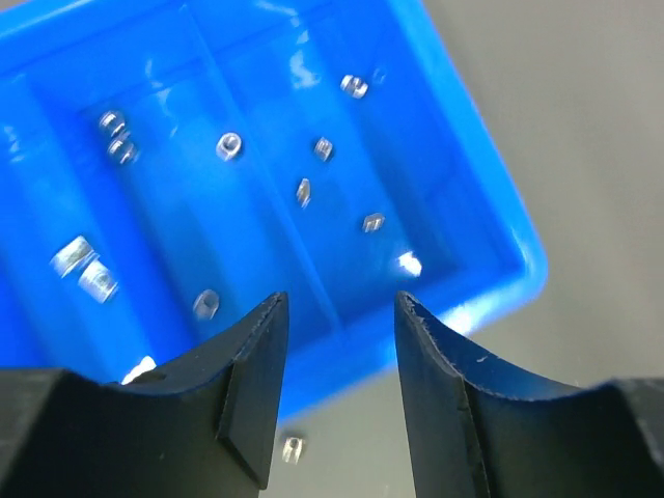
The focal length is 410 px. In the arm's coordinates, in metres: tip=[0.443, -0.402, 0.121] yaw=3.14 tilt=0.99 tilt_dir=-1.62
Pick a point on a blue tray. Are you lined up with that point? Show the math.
Blue tray: pixel (181, 222)
Where the gripper would land if it went straight down: (332, 300)
Error right in the picture ≈ -0.090 m
Error up in the picture ≈ 0.047 m
Picture right, in the arm's axes = (cos(yaw), sin(yaw)) = (cos(3.14), sin(3.14)) = (-1.000, 0.002)
Picture up, in the arm's axes = (-sin(yaw), cos(yaw)) = (-0.002, -1.000)
Move = error right · picture right + error up · picture up = -0.090 · (-1.000, 0.002) + 0.047 · (-0.002, -1.000) = (0.090, -0.047) m
Goal = tip + move = (0.443, -0.402) + (0.090, -0.047) = (0.533, -0.449) m
Length of the move = √(0.090² + (-0.047)²) = 0.102 m
Lined up (within 0.02 m)? 0.102 ≥ 0.02, so no
